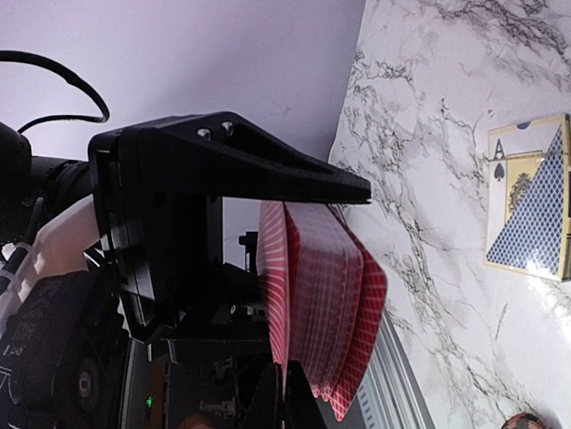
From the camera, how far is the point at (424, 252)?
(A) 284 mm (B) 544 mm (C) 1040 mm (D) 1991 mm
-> A
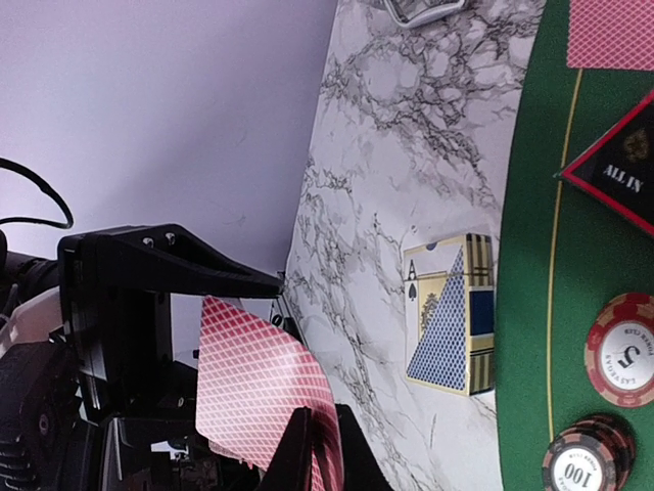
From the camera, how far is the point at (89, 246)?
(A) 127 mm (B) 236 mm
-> A
